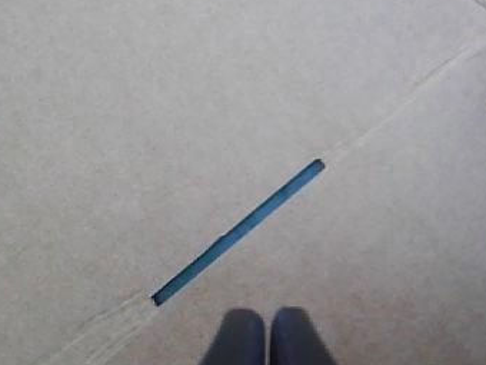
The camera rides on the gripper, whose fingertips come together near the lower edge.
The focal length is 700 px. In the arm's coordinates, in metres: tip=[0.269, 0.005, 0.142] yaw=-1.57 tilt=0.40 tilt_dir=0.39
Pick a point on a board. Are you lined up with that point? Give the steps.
Board: pixel (85, 52)
Spot straight below the gripper: (297, 297)
Offset right in the image ≈ -0.061 m
Offset up in the image ≈ 0.066 m
Image right, in the arm's axes = (cos(yaw), sin(yaw)) = (cos(-1.57), sin(-1.57)) = (0.001, -1.000)
Image up, in the arm's axes = (-sin(yaw), cos(yaw)) = (1.000, 0.001)
Move = offset right × image right + offset up × image up = -0.061 × (0.001, -1.000) + 0.066 × (1.000, 0.001) = (0.066, 0.061) m
Goal = tip + move = (0.269, 0.005) + (0.066, 0.061) = (0.335, 0.066) m
Distance to move = √(0.066² + 0.061²) = 0.090 m
Lined up (within 0.02 m)? 0.090 ≥ 0.02, so no
